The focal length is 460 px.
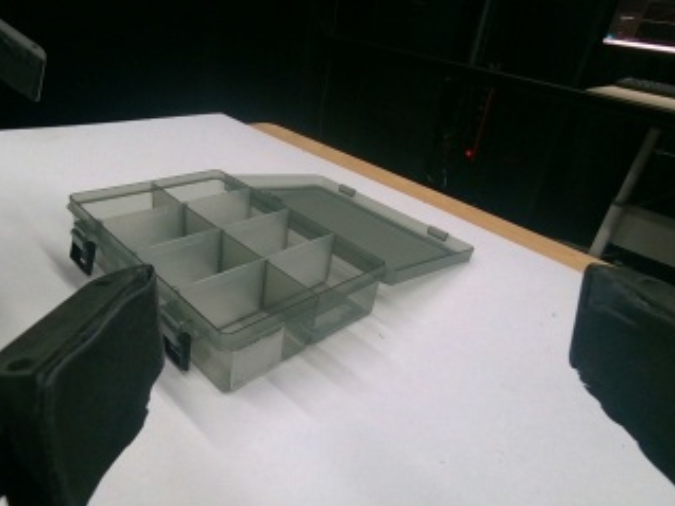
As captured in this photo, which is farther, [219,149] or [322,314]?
[219,149]

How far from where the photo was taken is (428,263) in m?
0.370

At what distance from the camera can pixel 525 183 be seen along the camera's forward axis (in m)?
1.966

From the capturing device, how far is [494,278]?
1.321 feet

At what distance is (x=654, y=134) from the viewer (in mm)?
1441

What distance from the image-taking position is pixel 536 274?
0.423m

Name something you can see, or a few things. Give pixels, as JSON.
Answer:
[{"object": "box", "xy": [227, 272]}]

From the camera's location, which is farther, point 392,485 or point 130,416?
point 392,485

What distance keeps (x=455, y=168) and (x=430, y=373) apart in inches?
76.31

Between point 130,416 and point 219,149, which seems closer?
point 130,416

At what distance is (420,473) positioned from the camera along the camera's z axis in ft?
0.726

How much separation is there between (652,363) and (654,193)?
2.039 m

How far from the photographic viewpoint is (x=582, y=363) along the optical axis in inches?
3.44

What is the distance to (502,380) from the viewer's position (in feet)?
0.948

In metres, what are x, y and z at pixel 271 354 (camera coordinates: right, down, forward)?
(-0.037, 0.057, 0.256)

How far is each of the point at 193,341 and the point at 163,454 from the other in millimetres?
59

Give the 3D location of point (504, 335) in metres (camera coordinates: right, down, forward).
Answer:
(0.118, 0.059, 0.330)

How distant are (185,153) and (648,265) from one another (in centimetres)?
177.0
